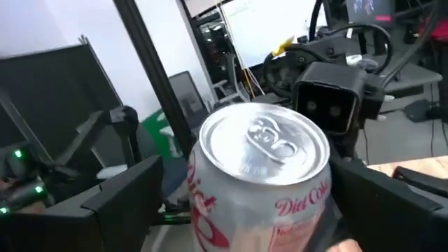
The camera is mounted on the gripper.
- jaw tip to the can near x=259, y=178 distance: 0.03 m
